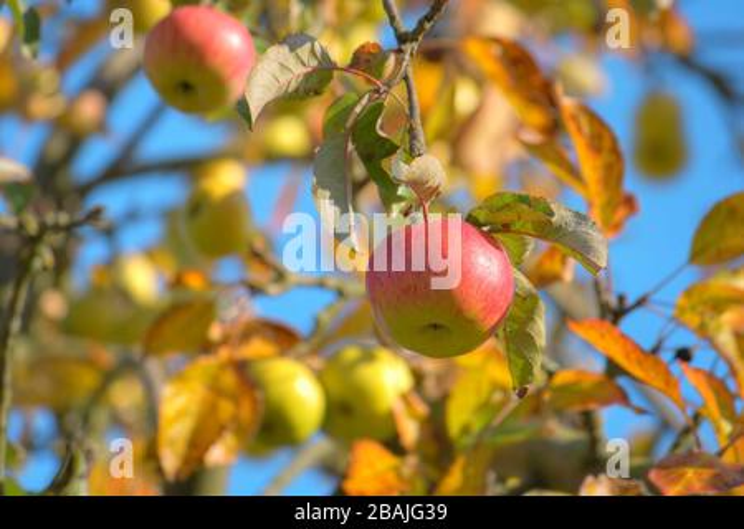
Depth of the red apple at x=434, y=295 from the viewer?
Roughly 97.0 cm.
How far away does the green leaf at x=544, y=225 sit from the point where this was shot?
Roughly 99.6 cm from the viewpoint.
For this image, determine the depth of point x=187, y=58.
I'd say 117.8 cm.
